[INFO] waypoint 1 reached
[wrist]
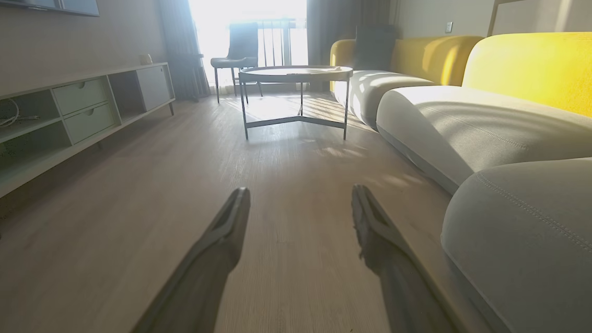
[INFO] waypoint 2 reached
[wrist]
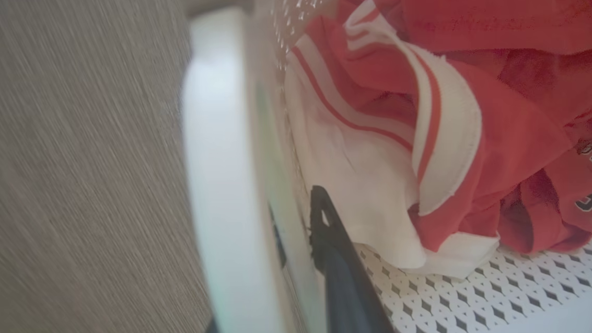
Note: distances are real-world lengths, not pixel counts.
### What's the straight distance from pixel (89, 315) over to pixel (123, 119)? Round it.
0.2 m.

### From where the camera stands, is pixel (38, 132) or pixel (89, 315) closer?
Pixel (38, 132).

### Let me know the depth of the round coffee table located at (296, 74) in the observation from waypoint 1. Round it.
1.5 m.

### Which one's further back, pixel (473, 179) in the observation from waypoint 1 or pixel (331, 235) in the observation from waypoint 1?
Pixel (331, 235) in the observation from waypoint 1.

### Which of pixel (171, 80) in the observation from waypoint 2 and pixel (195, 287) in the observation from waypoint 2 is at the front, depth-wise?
Pixel (171, 80) in the observation from waypoint 2.

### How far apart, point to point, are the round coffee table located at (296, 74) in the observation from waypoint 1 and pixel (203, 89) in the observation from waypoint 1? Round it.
2.2 m.

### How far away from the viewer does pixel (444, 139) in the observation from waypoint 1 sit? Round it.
1.0 m.

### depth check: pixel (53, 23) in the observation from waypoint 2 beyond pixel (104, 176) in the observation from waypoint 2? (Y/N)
N.

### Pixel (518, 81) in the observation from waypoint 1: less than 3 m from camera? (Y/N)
Y.

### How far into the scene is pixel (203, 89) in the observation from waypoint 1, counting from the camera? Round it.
3.3 m.

